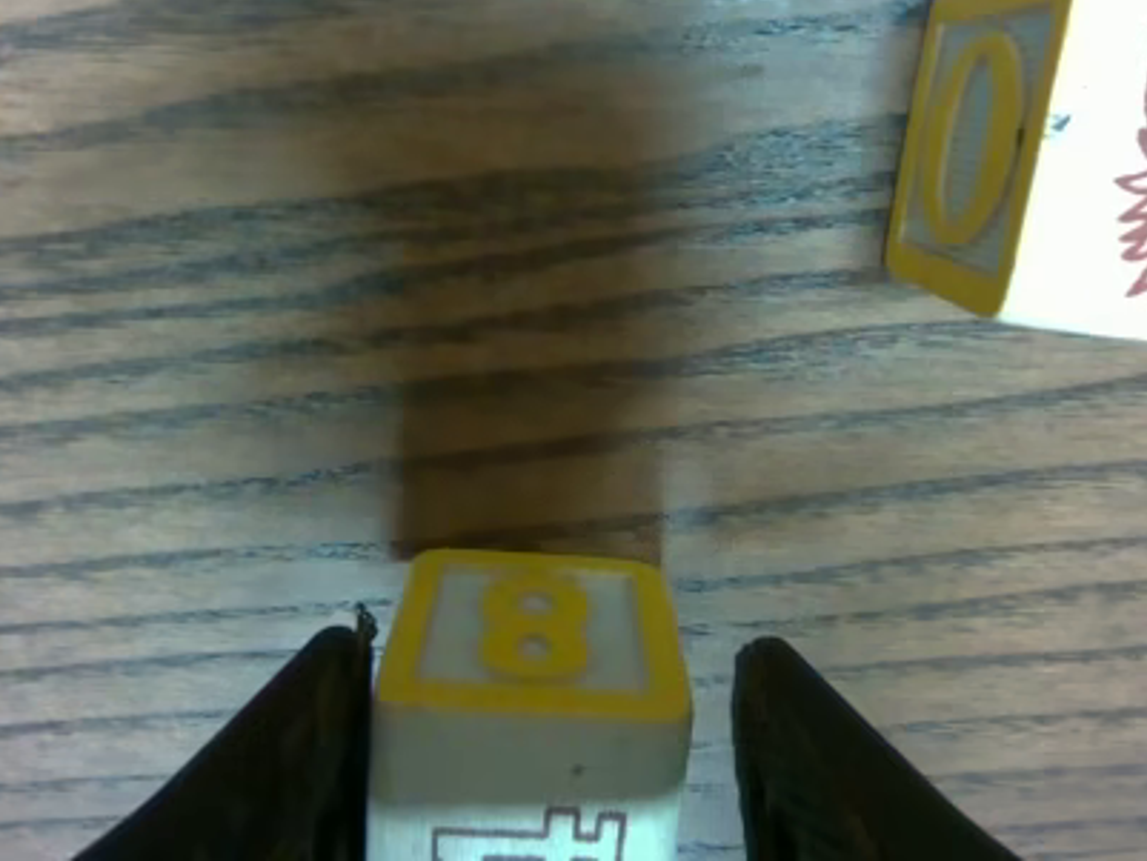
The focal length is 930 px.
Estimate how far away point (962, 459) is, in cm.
11.0
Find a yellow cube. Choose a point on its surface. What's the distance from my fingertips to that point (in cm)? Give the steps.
Where the fingertips would meet: pixel (575, 683), depth ≈ 9.5 cm
Yellow cube: pixel (533, 719), depth ≈ 7.7 cm
Forward = object depth - fingertip depth = 7.7 - 9.5 = -1.8 cm
Right of the fingertips ≈ -0.3 cm
Down from the fingertips ≈ -0.3 cm
Distance = √(forward² + right² + down²) = √((-1.8)² + (-0.3)² + (-0.3)²) = 1.8 cm
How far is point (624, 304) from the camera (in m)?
0.10
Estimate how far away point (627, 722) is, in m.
0.08
